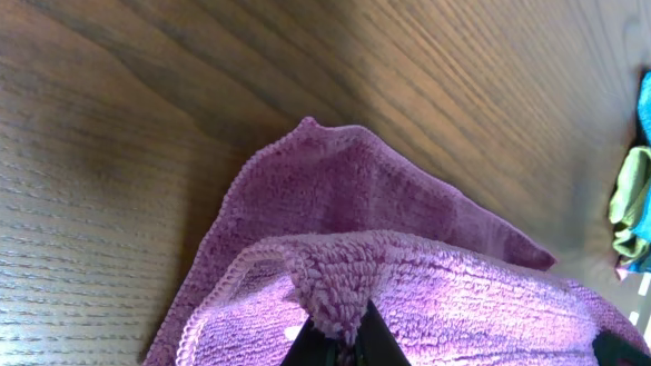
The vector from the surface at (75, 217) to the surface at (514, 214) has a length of 30 cm.
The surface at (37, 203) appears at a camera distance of 11 cm.
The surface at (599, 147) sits 39 cm from the camera.
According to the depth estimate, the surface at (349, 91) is 17 cm from the camera.
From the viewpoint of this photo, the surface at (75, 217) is 12 cm away.
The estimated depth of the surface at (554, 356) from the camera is 20 cm.
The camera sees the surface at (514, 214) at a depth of 30 cm.
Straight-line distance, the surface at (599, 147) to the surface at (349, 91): 37 cm.
